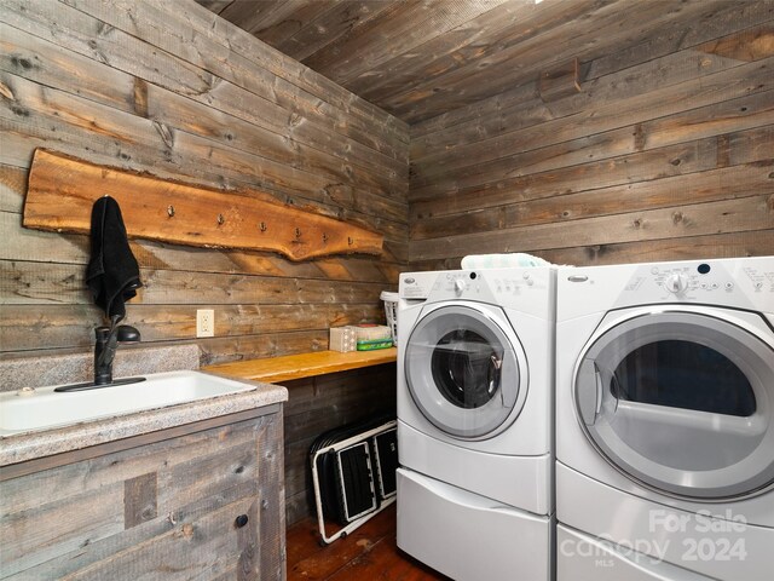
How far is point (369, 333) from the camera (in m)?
2.197
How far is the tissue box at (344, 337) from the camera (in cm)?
213.5
